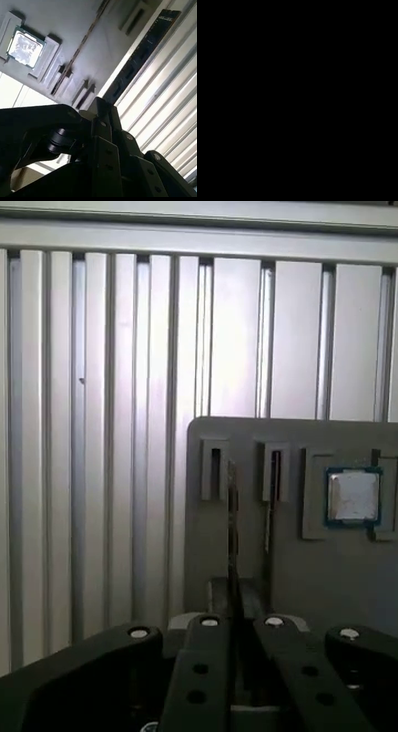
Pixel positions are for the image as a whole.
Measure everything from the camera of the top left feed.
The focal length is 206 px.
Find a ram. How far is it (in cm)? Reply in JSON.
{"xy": [138, 58], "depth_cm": 14.1}
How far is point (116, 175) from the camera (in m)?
0.078
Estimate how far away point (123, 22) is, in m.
0.232
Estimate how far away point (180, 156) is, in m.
0.331
